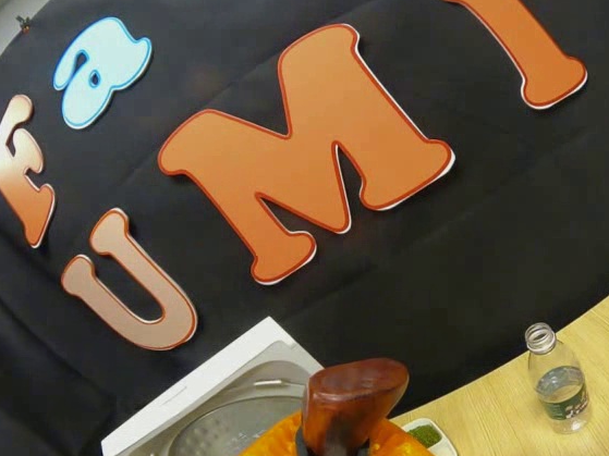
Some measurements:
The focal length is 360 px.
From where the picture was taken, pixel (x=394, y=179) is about 46.3 cm away.
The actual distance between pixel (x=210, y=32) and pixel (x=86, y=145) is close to 29.1 cm.
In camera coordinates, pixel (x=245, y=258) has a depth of 51.9 cm.
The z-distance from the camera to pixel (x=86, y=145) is 49.7 cm.
